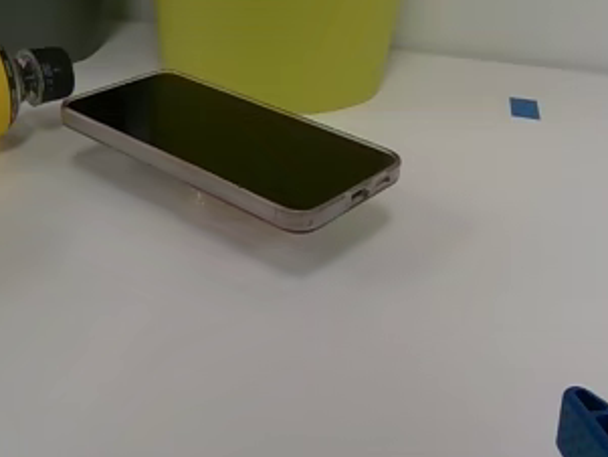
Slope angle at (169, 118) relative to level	1 deg
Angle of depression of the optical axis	30 deg
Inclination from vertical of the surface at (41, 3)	9 deg
